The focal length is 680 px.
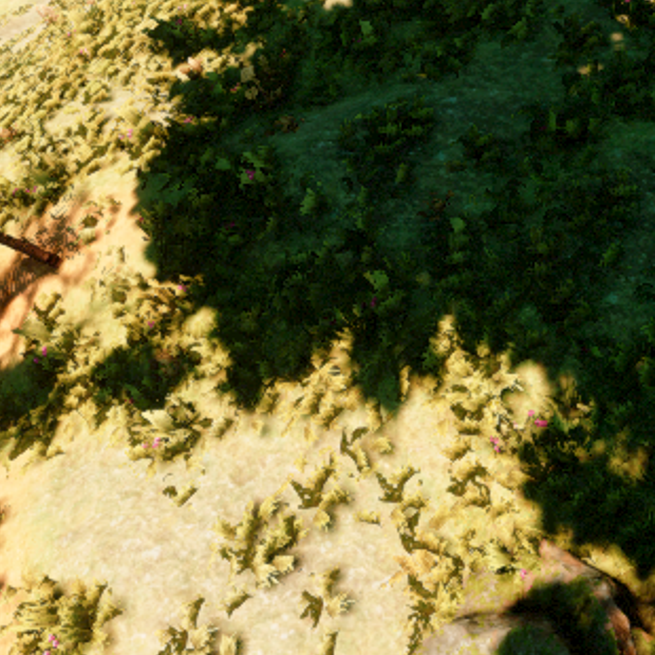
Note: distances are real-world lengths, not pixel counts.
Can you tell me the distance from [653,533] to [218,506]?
13.0 feet

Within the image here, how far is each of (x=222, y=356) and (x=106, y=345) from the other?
5.73 ft

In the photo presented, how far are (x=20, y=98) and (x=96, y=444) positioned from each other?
761cm

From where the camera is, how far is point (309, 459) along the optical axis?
6.87 m

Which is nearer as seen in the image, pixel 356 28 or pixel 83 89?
pixel 356 28

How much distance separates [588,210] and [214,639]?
17.5ft

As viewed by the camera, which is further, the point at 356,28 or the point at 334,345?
the point at 356,28

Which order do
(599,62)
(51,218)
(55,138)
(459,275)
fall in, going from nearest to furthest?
(459,275) → (599,62) → (51,218) → (55,138)

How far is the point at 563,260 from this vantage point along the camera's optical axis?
6.59 metres

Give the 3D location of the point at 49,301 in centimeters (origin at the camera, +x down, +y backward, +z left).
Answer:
(-42, -929, 349)

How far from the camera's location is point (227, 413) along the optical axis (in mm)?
7362

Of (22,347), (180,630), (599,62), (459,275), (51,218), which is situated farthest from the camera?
(51,218)

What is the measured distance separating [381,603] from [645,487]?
2.48 m

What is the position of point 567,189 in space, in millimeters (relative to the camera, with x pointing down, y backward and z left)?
(-1519, -6940, -2617)

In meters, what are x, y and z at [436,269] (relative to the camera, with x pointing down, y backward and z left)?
(-0.63, -6.90, -1.15)

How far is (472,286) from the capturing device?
679cm

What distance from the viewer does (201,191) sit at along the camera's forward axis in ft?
27.7

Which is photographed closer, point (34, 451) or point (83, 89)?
point (34, 451)

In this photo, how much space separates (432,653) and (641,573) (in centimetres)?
178

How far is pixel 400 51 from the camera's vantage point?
30.3 feet

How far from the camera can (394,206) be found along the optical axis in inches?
297

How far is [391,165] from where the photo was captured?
7.69 m

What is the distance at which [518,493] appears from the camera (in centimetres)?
606
